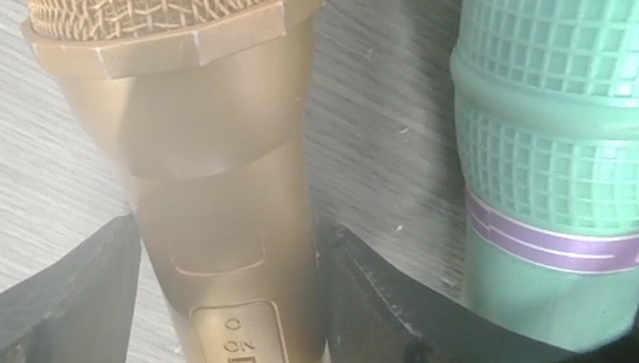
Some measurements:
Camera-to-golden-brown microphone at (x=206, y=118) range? 8.6 cm
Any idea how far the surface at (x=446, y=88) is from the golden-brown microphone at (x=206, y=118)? 6.6 cm
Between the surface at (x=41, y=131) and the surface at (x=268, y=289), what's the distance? 6.6 cm
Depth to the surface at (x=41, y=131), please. 13.2 cm
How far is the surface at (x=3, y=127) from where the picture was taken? 13.1 cm
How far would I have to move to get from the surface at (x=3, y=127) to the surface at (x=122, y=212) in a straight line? 3.5 cm
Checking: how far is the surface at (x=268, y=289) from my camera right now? 11.5 cm
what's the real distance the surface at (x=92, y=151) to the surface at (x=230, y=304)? 5.2 cm
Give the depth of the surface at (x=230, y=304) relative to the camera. 11.4 cm
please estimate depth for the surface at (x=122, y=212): 14.5 cm
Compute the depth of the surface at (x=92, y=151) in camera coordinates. 13.5 cm
